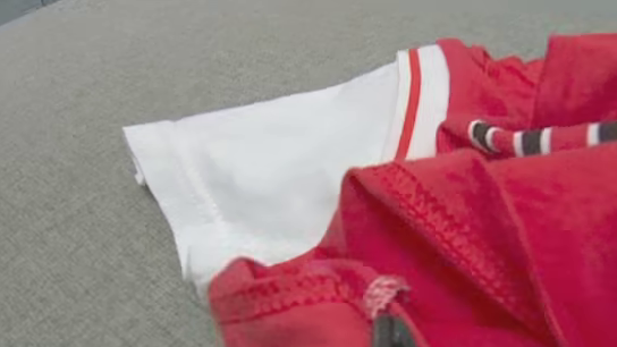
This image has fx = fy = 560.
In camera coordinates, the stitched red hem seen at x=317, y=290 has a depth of 4 inches.
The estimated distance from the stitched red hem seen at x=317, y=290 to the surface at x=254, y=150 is 4 inches.
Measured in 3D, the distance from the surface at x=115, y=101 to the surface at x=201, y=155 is 5 inches.
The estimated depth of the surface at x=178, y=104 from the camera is 11 inches.
